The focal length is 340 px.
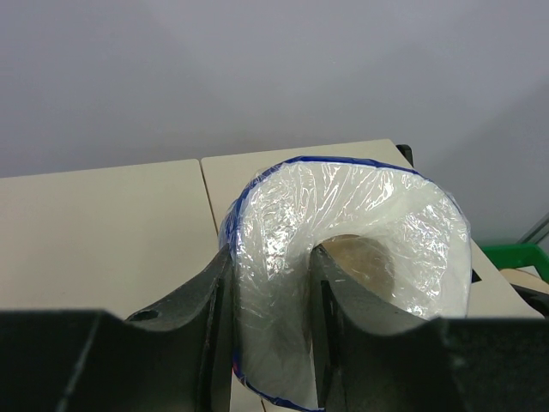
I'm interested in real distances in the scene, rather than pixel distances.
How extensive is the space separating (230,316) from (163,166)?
260mm

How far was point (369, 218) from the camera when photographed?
134 mm

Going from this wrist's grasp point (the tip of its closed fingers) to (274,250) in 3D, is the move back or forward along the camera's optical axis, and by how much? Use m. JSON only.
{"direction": "back", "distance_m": 0.023}

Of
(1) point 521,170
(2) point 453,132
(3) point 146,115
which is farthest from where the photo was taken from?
(1) point 521,170

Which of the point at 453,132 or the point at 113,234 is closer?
the point at 113,234

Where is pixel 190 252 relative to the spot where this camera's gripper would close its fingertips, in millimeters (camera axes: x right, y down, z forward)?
(-69, 17, 118)

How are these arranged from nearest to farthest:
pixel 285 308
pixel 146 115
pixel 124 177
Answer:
pixel 285 308
pixel 124 177
pixel 146 115

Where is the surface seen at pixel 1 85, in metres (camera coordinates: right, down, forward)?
(-0.349, -0.153, 0.418)

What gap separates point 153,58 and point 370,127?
0.341 metres

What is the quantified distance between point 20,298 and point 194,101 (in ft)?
1.088

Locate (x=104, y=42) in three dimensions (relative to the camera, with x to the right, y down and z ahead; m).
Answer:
(-0.212, -0.199, 0.402)

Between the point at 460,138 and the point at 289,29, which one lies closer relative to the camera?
the point at 289,29

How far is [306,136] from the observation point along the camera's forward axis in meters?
0.548

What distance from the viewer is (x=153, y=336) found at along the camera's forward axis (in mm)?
43

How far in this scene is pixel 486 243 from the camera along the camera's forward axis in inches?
34.62

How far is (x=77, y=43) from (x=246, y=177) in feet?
0.901

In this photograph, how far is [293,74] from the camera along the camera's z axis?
1.539 ft

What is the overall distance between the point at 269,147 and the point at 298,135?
0.051m

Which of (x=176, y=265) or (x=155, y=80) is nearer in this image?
(x=176, y=265)

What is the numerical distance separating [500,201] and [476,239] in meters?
0.144

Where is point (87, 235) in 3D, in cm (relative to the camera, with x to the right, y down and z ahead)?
(-15.3, 2.3, 26.6)

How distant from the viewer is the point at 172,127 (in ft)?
1.638

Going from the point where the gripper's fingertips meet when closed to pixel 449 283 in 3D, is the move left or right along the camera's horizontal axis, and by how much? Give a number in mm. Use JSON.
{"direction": "right", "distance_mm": 72}

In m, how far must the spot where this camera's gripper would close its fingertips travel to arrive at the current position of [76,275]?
0.176

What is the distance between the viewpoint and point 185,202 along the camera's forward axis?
0.991ft

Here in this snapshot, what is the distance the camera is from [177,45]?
0.417 meters

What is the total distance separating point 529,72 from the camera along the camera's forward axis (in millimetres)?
521
